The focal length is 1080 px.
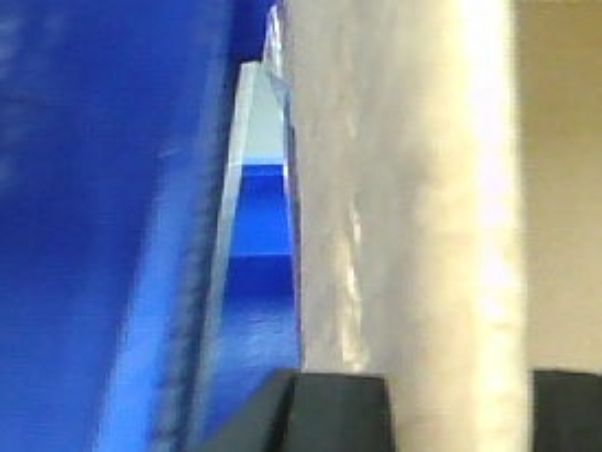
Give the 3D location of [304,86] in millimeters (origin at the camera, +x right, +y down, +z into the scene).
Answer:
(1, -28, 217)

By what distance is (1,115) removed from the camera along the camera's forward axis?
736mm

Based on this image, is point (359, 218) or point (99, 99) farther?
point (99, 99)

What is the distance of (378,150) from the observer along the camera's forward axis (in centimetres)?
11.7

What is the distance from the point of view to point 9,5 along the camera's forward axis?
2.465 feet

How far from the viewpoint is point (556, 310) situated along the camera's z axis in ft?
1.064

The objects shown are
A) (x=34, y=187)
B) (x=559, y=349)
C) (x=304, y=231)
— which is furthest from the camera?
(x=34, y=187)

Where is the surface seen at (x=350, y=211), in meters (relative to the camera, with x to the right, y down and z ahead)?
(0.007, -0.002, 0.145)

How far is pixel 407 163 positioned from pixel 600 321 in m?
0.239

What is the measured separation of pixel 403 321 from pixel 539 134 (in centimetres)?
24.9

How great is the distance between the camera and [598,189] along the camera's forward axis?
1.106 ft

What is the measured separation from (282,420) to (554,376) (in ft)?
0.087

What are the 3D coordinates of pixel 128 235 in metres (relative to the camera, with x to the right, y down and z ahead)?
(-0.109, 0.006, 0.709)

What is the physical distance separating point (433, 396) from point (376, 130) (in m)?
0.035

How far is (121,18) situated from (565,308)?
51.1 centimetres

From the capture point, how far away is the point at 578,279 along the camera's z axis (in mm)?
328

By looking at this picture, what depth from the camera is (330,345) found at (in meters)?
0.174

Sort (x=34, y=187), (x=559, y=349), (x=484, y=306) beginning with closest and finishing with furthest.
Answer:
1. (x=484, y=306)
2. (x=559, y=349)
3. (x=34, y=187)

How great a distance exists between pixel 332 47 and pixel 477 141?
0.255ft

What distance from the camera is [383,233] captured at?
0.115 m

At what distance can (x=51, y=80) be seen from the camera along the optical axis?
2.473 ft

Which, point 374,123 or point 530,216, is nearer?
point 374,123

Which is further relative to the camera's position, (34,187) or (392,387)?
(34,187)
